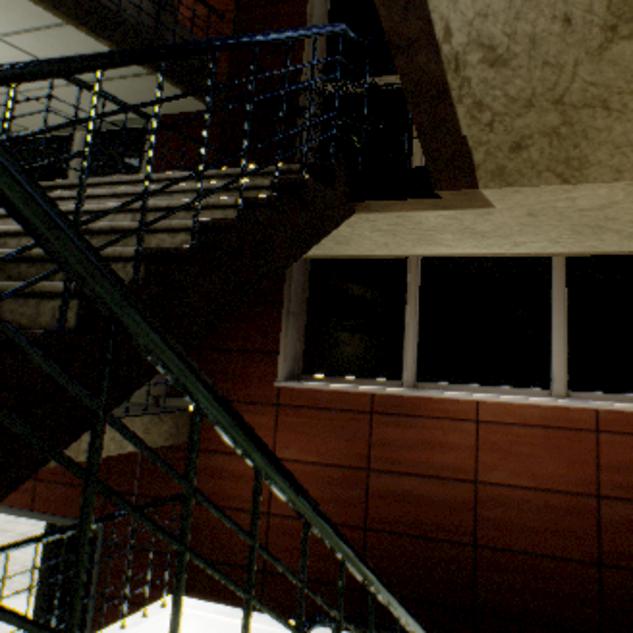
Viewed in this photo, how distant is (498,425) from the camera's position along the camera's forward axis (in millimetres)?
5346

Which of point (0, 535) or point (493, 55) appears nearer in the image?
point (493, 55)

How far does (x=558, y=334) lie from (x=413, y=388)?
4.69 ft

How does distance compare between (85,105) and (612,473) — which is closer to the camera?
(612,473)

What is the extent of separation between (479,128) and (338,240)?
2.35 metres

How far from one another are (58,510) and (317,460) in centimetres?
320

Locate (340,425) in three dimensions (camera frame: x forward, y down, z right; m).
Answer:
(6.06, 0.98, 0.27)

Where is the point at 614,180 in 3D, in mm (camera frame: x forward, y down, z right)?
(2822, -670, 1482)

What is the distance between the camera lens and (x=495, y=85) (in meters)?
2.62

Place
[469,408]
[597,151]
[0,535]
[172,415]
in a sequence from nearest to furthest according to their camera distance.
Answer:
[597,151] → [469,408] → [172,415] → [0,535]

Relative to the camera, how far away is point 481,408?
17.8 feet

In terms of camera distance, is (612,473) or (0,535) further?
(0,535)

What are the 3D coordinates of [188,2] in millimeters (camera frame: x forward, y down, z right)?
(7386, -3863, -1552)

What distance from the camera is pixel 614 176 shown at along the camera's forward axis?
2805mm

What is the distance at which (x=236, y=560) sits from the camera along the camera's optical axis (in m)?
6.49

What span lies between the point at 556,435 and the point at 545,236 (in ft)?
5.84

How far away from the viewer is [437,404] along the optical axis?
221 inches

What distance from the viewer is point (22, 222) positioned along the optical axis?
1.05 meters

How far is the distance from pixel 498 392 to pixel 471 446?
525 millimetres

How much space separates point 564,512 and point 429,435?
1271 mm

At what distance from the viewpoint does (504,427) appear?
17.5ft

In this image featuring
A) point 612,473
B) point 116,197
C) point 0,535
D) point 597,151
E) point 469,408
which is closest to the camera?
point 597,151

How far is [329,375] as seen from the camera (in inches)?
250
